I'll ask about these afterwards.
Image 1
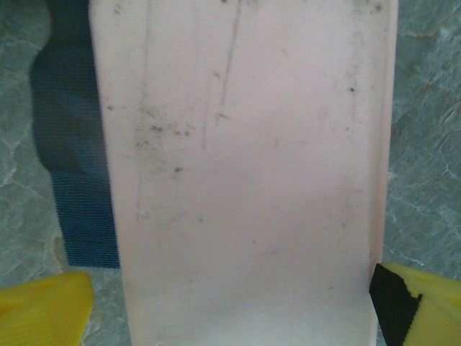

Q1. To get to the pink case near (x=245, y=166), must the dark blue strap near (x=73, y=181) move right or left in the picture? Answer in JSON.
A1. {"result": "right"}

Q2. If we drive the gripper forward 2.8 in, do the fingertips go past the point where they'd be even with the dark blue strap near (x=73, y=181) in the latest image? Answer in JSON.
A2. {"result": true}

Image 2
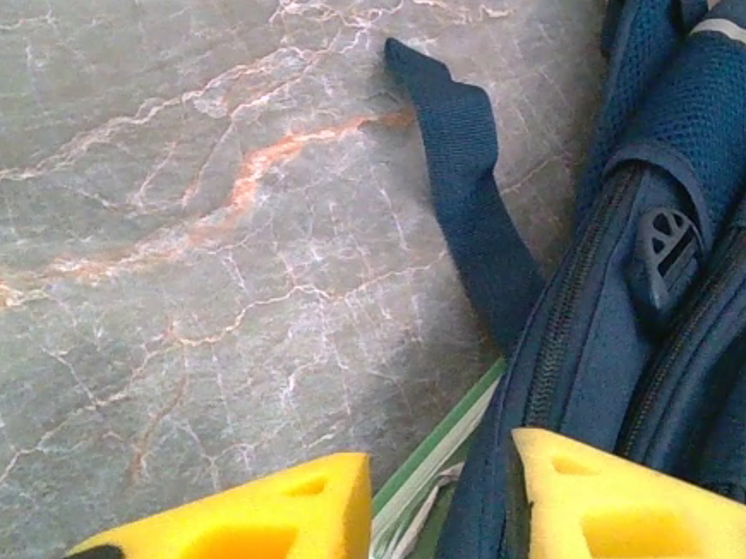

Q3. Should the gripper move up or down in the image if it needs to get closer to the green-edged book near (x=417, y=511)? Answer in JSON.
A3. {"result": "down"}

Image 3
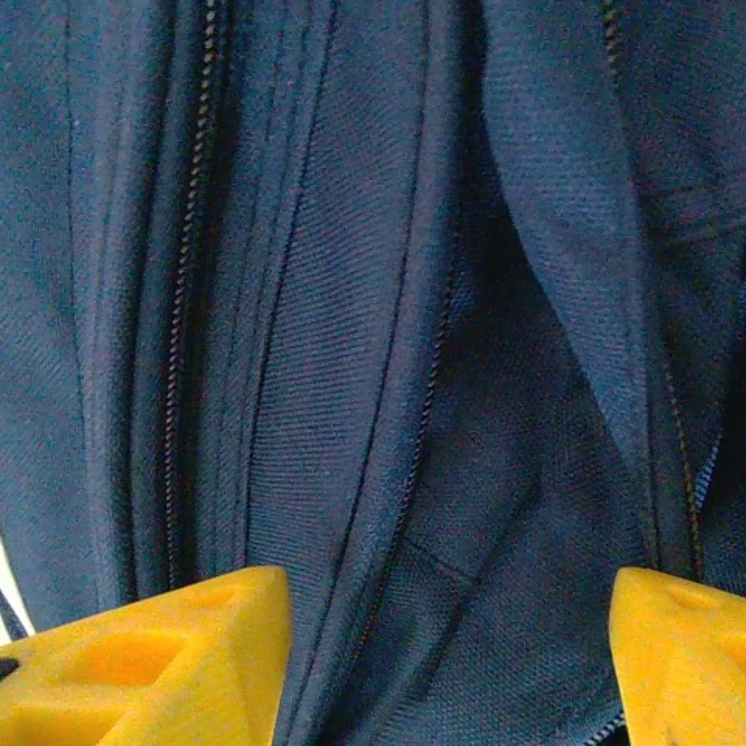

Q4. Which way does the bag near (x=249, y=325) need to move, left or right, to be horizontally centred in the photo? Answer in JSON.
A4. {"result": "right"}

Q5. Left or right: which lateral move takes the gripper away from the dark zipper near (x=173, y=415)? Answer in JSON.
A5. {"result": "right"}

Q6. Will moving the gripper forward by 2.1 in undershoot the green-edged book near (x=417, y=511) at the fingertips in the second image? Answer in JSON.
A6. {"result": true}

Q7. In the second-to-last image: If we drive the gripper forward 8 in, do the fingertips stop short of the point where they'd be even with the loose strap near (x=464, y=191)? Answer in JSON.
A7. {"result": false}

